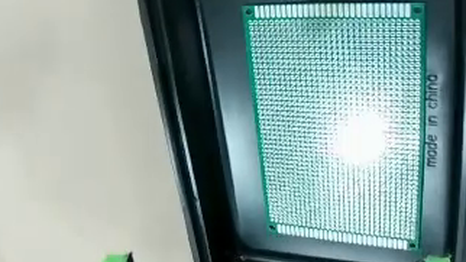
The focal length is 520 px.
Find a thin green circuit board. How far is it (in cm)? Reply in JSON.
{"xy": [337, 70], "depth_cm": 22.2}
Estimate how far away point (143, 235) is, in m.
0.31
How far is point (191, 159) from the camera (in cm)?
24.0
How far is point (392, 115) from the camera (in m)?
0.22
